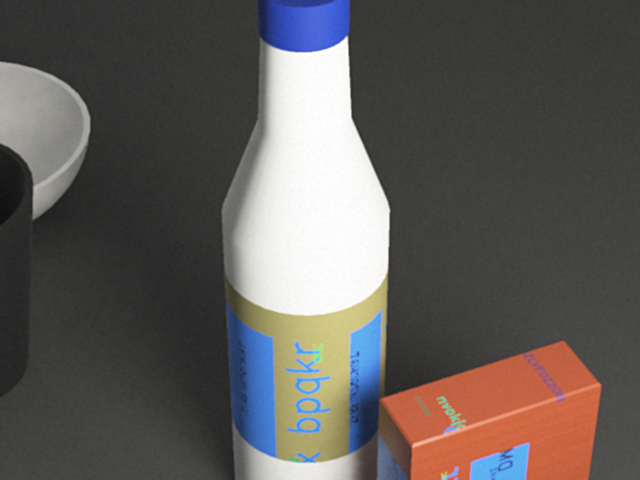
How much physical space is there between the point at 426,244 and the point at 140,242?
13.8 centimetres

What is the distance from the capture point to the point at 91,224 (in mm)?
816

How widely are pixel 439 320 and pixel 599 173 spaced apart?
142mm

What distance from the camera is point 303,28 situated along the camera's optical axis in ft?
1.748

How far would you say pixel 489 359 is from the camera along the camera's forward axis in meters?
0.739

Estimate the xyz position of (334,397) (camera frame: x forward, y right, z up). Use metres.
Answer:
(0.616, 0.005, -0.058)

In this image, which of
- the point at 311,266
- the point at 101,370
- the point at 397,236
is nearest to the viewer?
the point at 311,266

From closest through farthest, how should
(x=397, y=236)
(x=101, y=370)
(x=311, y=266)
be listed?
1. (x=311, y=266)
2. (x=101, y=370)
3. (x=397, y=236)

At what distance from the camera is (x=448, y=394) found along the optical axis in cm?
59.0

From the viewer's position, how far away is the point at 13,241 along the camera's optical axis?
670 millimetres

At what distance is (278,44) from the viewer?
539 millimetres

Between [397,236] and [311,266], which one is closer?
[311,266]

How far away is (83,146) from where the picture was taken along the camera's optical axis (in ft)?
2.602

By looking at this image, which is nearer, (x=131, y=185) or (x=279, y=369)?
(x=279, y=369)

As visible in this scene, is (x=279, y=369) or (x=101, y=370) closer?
(x=279, y=369)

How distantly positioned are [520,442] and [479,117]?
0.323 m

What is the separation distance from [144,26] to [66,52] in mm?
50

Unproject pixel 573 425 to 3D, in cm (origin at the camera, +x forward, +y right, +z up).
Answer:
(60.1, 9.1, -6.7)

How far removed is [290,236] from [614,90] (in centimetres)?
38.3

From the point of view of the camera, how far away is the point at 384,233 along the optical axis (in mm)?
590

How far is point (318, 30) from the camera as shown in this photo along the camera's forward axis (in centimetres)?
53.4

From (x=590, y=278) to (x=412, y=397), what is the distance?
0.219m

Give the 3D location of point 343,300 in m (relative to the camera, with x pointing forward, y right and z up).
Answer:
(0.589, 0.008, -0.021)
